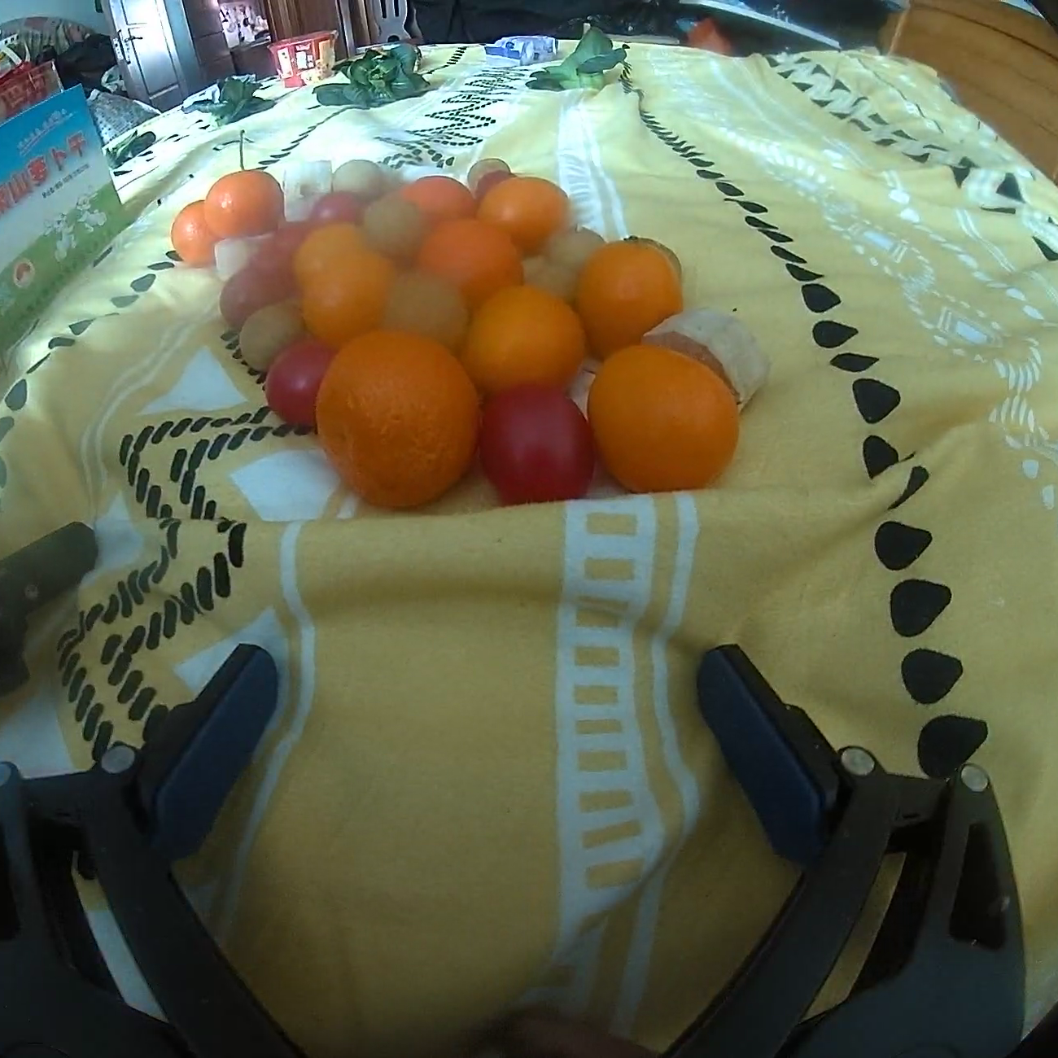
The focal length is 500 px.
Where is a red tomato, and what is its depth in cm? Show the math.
Location: (535, 444)
Edges: (478, 449), (593, 438)
Size in the image = sqrt((593 - 478)**2 + (449 - 438)**2) = 116 px
True size ~ 2.7 cm
Distance from the camera = focal length * true size / size in the image = 500 * 2.7 / 116 = 11.6 cm
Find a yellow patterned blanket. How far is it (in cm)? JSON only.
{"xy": [648, 733], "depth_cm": 8.4}
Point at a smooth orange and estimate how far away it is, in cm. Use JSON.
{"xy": [664, 428], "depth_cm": 10.4}
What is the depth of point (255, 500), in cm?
12.3
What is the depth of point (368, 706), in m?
0.091
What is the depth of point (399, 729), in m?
0.088
